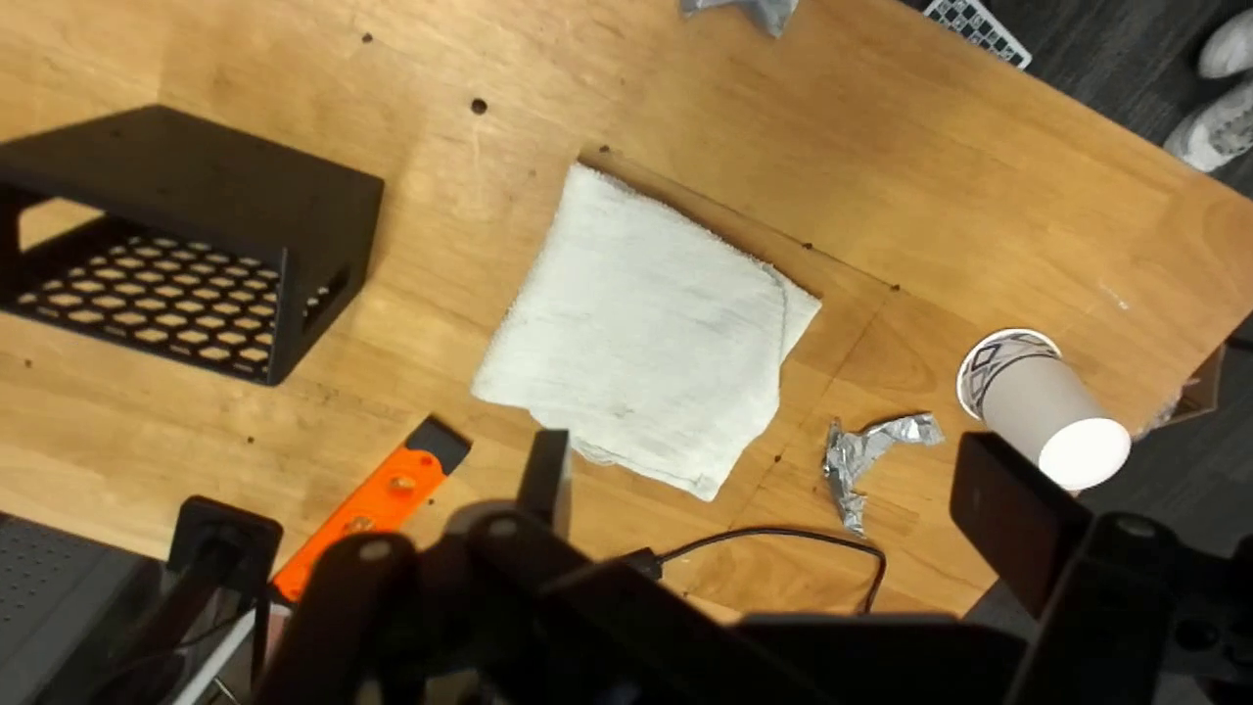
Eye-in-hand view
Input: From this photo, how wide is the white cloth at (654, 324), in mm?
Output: approx. 183 mm
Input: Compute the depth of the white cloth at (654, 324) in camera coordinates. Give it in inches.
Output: approx. 18.5 in
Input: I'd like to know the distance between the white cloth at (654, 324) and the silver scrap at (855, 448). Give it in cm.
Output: approx. 18.4 cm
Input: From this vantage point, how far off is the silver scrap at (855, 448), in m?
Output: approx. 0.528 m
